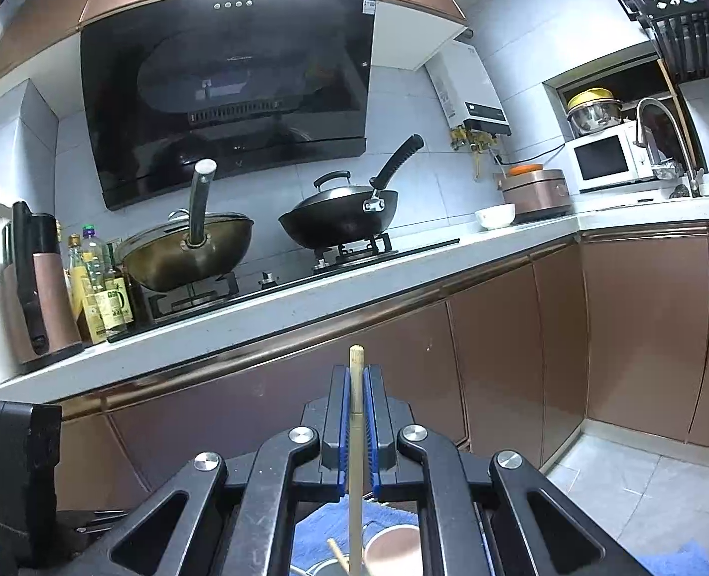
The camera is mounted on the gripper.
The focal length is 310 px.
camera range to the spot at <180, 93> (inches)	21.2
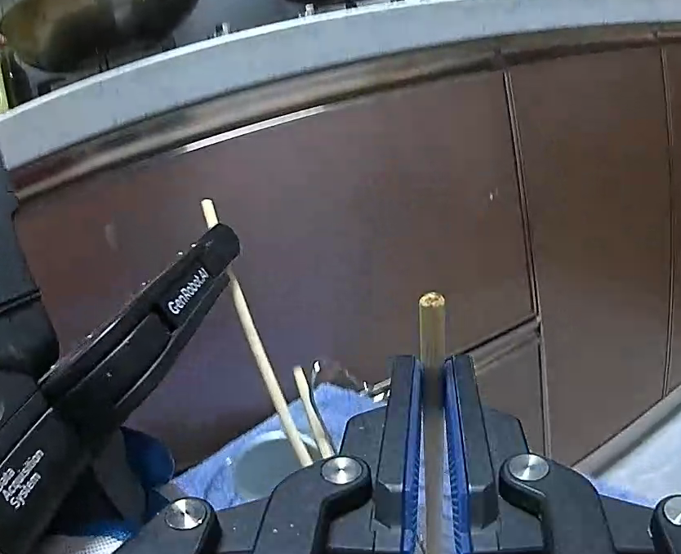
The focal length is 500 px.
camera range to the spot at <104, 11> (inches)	19.9
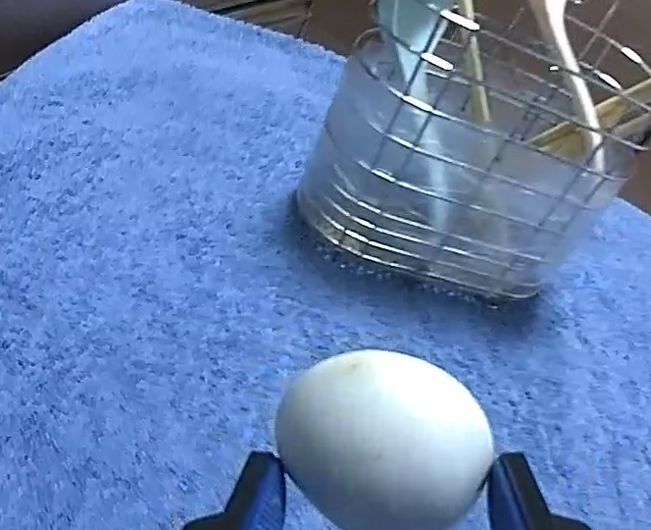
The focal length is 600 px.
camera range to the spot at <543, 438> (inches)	10.3
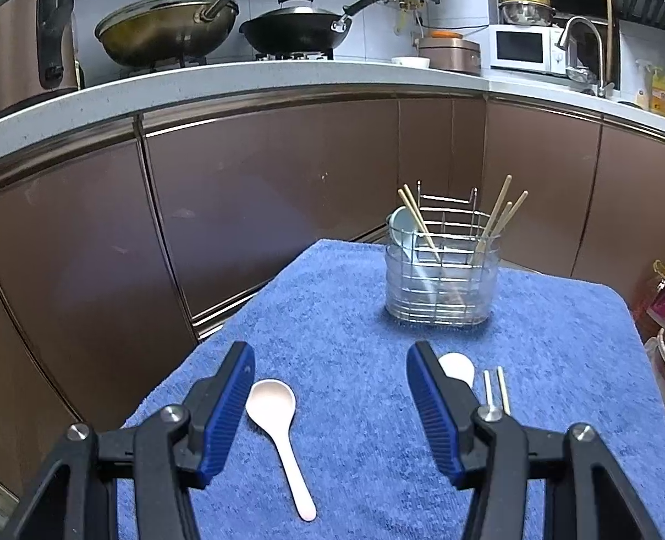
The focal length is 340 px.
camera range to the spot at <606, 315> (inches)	15.8
